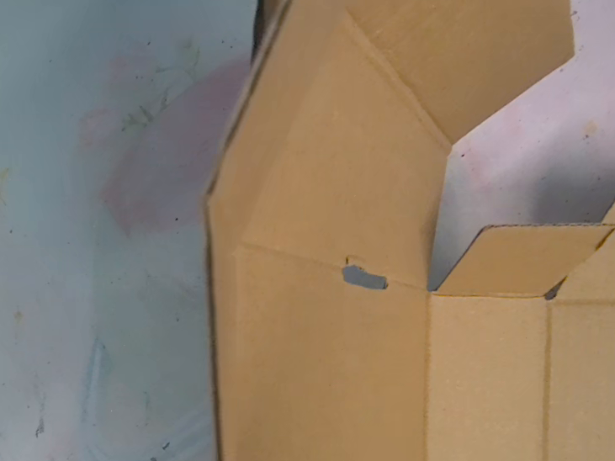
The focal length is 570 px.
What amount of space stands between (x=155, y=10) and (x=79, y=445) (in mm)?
233

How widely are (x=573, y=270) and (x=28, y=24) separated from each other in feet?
1.055

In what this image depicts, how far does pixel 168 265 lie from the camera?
0.295 m

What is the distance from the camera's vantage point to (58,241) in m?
0.304

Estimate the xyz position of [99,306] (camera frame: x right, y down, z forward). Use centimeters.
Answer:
(-11.4, 3.9, 29.1)

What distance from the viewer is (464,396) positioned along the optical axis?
22.1cm

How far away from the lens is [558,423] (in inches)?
8.61

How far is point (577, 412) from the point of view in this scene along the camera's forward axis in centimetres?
21.9

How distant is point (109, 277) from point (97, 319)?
2.2cm

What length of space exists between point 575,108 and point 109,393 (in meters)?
0.264

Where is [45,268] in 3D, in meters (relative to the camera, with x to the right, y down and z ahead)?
(-0.148, 0.020, 0.300)

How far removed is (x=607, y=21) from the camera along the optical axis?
31.7 cm

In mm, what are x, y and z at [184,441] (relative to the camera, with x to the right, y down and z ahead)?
(-63, 99, 266)

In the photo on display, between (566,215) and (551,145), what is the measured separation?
0.108 ft

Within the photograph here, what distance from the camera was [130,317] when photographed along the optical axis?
28.8cm

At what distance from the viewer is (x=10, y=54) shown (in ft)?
1.126

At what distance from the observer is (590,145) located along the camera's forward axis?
0.298 metres
